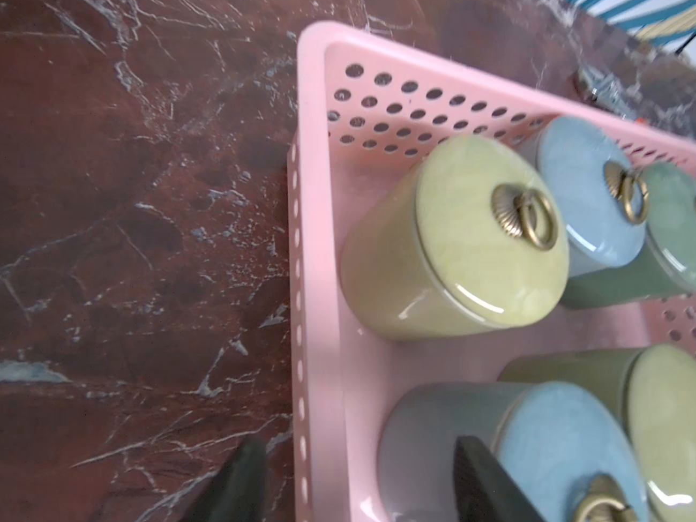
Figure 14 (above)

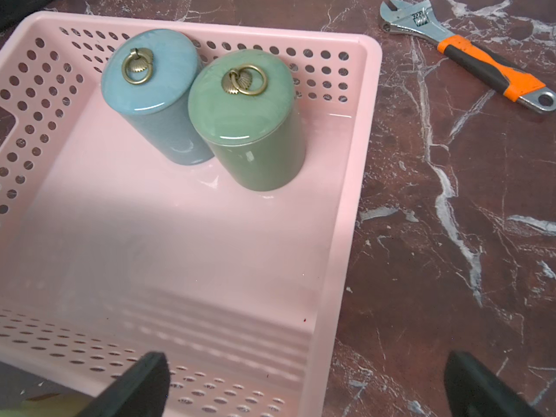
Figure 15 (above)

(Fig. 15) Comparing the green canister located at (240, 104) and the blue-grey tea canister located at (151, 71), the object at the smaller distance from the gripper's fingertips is the green canister.
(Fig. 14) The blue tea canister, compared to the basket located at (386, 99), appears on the right side in the image.
